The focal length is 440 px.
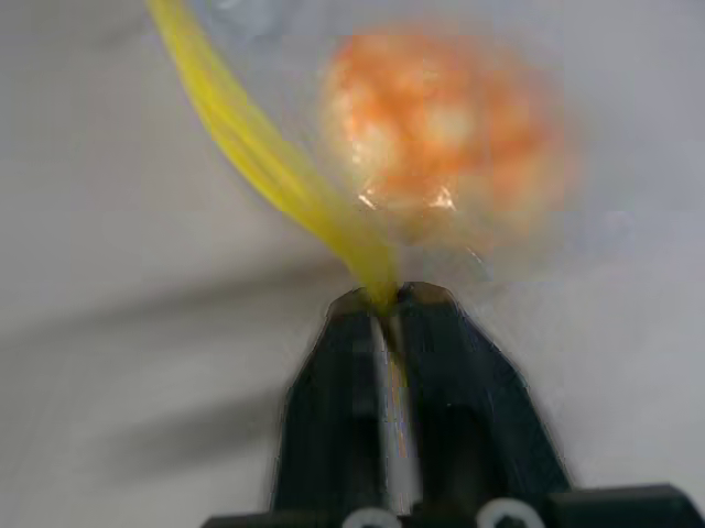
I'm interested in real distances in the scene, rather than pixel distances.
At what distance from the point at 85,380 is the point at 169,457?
3.0 cm

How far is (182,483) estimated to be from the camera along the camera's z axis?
0.11m

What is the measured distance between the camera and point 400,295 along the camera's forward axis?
3.58 inches

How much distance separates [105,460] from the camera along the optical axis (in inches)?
4.23

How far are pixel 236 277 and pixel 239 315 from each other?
0.01 m

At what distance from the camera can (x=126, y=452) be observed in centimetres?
11.0

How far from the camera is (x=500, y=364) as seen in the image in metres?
0.07

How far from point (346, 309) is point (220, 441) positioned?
62 millimetres

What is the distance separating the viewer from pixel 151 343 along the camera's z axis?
11.9 centimetres

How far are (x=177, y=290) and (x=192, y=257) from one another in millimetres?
11

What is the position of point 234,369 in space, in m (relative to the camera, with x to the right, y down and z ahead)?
(-0.032, 0.031, 0.124)

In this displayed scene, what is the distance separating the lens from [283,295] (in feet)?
0.43

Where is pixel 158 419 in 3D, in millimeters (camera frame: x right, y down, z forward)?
(-50, 42, 115)

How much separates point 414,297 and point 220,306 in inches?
2.67

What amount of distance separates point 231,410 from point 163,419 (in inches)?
0.70

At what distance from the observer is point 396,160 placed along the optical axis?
126 mm

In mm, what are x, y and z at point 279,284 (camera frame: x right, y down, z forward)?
(-20, 7, 133)

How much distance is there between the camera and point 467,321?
7.7 cm
